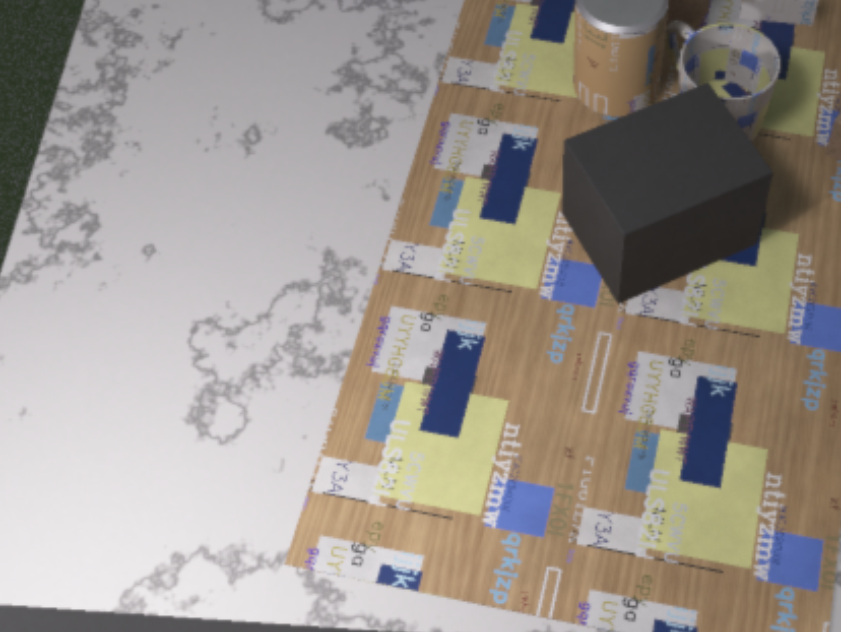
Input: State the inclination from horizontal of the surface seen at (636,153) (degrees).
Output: approximately 0 deg
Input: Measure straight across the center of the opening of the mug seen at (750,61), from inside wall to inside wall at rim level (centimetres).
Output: approximately 7.6 cm
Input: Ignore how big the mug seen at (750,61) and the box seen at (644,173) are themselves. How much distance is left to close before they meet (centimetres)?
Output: approximately 0.8 cm
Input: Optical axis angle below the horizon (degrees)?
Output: approximately 59 deg
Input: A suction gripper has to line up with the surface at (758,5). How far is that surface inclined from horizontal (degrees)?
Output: approximately 89 deg
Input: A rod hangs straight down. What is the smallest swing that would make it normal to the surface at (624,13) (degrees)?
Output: approximately 0 deg
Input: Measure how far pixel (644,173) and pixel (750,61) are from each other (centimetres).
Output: approximately 19.5 cm
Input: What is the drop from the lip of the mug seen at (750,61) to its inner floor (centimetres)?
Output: approximately 6.4 cm
